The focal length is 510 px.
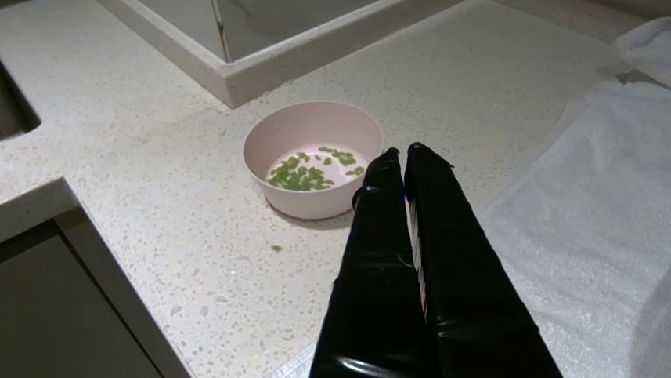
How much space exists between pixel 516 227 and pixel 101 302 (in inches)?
19.67

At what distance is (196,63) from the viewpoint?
58.2 centimetres

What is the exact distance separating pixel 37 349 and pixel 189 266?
329 mm

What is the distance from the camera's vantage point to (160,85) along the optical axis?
607 mm

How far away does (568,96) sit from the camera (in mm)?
530

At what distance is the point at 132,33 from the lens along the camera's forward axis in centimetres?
71.1

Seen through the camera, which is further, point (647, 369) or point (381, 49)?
point (381, 49)

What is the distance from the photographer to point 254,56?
0.557 m

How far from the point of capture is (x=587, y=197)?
0.411 meters

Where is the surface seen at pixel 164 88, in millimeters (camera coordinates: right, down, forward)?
(-200, -117, 600)

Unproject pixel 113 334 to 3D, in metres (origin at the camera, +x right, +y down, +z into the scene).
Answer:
(-0.288, 0.188, 0.668)

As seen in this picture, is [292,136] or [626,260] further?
[292,136]

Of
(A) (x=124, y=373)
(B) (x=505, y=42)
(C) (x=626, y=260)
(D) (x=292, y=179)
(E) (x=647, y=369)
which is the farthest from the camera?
(A) (x=124, y=373)

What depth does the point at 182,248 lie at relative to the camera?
419mm

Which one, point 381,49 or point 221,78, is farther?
point 381,49

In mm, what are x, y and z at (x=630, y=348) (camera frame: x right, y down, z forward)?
(189, 103, 311)

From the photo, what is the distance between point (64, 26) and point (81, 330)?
42.7cm

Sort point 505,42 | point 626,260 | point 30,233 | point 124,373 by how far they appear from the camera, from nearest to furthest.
1. point 626,260
2. point 30,233
3. point 505,42
4. point 124,373

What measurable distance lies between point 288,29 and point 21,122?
0.346m

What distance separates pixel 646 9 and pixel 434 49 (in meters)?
0.251

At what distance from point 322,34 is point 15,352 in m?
0.500

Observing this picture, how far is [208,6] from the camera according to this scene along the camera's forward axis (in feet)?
1.684

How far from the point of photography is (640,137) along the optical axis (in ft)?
1.482
